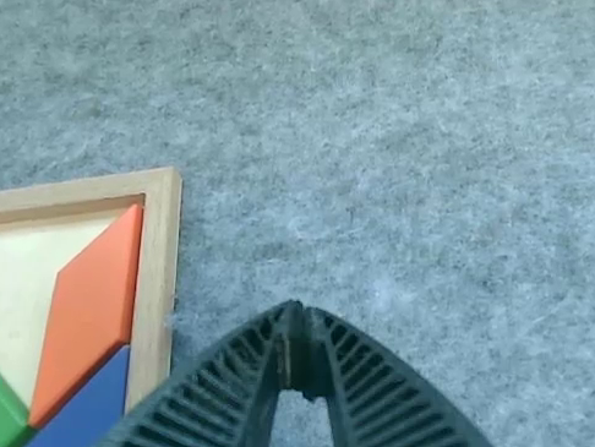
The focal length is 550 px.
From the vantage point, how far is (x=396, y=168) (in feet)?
0.634

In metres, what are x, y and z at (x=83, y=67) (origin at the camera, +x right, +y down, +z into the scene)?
(-0.093, -0.068, 0.249)

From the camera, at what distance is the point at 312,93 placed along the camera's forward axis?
0.216 metres

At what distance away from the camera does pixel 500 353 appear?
15.7 cm

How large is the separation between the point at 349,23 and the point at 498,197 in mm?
101

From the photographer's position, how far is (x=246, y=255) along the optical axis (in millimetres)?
190

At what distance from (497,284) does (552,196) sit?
3.7 centimetres

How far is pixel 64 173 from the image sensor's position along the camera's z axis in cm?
22.4

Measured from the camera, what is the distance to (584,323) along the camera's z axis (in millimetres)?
156

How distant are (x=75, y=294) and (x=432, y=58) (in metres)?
0.154

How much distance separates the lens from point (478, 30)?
21.4cm

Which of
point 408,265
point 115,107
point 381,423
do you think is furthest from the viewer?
point 115,107

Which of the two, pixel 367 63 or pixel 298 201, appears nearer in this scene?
pixel 298 201

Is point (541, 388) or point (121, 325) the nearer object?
point (541, 388)

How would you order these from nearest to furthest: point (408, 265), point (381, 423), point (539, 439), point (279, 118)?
point (381, 423) → point (539, 439) → point (408, 265) → point (279, 118)

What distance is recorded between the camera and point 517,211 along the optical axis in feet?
0.577

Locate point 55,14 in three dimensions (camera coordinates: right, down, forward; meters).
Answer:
(-0.114, -0.099, 0.270)

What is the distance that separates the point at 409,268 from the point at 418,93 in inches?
2.81

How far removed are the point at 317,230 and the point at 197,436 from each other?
106mm

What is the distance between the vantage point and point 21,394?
181 millimetres

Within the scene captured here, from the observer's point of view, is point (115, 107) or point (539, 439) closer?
point (539, 439)

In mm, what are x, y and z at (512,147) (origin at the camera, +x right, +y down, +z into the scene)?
(75, -26, 187)

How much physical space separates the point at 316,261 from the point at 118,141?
9.9 cm
